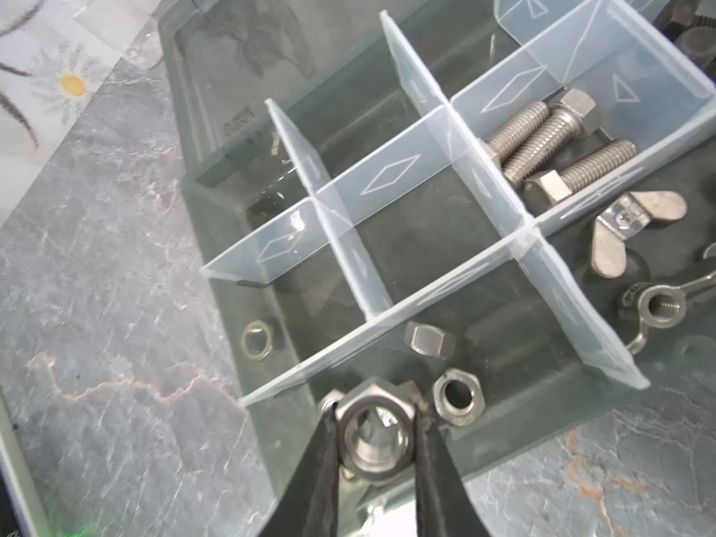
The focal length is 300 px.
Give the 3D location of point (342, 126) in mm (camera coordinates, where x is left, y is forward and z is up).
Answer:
(10, 204, 91)

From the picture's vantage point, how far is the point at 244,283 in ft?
0.622

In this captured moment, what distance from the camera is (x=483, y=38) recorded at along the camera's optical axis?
184 mm

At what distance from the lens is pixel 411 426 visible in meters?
0.090

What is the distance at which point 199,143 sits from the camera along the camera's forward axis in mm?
261

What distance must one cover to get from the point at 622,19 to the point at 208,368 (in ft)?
0.936

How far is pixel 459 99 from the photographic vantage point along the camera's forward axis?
0.130m

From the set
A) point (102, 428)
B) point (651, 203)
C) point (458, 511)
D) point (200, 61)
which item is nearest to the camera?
point (458, 511)

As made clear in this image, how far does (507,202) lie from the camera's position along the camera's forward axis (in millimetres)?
119

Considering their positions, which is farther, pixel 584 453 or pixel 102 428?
pixel 102 428

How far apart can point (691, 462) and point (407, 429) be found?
5.58 inches

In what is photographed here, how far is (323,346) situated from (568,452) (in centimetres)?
13.8

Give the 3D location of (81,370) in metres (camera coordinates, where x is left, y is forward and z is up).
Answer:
(0.226, 0.267, -0.078)

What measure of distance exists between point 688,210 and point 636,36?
0.083 metres

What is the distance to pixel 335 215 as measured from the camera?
165 mm

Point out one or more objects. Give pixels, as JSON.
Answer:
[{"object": "silver nut", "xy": [374, 436]}]

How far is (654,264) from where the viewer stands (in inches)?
5.45
